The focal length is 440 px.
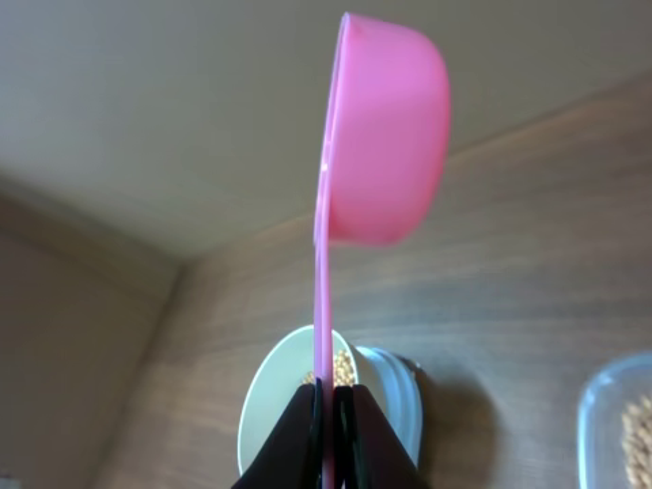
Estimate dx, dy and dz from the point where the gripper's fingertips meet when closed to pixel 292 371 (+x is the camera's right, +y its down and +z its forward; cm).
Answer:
(-3.8, 10.4, 38.5)

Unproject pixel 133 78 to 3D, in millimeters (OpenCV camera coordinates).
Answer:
(-249, -216, 573)

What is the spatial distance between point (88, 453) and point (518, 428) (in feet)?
3.14

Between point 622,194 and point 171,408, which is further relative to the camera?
point 171,408

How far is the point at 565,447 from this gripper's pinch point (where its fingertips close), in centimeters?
30.4

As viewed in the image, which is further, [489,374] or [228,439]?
[228,439]

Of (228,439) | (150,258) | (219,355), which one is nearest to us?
(228,439)

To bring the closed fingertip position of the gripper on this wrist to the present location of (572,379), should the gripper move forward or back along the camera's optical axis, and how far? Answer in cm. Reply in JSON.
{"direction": "forward", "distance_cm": 23.9}

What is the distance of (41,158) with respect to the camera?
32.49 inches

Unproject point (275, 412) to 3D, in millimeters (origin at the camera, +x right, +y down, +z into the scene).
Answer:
(-54, 180, 473)

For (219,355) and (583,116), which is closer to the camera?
(583,116)

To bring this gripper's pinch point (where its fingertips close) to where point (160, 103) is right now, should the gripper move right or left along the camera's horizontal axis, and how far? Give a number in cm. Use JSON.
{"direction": "left", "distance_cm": 22.9}

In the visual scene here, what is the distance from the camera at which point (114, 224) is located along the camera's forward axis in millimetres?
1037

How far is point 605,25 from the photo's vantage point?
0.37 metres

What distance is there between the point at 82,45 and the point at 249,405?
47.4cm

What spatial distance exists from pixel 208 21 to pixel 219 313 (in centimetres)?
55.2

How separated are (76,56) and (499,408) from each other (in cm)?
62.7

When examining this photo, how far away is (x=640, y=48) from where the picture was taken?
0.38 meters

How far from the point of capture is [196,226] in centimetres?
94.9

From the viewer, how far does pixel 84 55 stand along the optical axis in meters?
0.56

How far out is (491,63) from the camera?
431 millimetres

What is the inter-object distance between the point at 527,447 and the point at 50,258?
1.01 meters

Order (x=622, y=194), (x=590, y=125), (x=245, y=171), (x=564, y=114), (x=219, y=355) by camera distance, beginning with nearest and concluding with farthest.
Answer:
1. (x=622, y=194)
2. (x=590, y=125)
3. (x=564, y=114)
4. (x=245, y=171)
5. (x=219, y=355)

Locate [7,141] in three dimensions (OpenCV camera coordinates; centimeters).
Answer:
(-57.2, -18.4, 79.6)

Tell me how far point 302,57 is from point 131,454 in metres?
0.81

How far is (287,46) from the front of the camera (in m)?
0.47

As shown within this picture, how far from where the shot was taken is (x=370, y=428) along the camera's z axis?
0.07 meters
